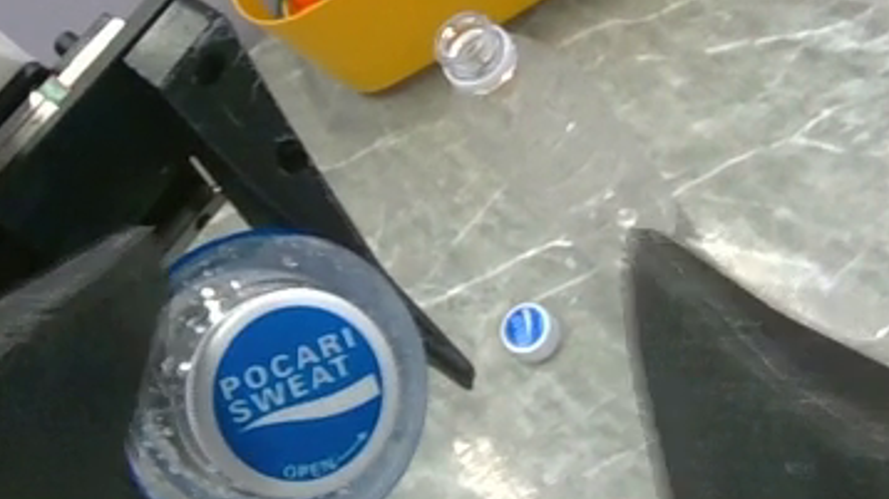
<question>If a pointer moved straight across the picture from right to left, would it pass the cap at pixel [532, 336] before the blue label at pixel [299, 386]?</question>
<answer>Yes</answer>
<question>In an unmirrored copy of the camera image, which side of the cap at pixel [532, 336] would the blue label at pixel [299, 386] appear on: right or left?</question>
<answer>Left</answer>
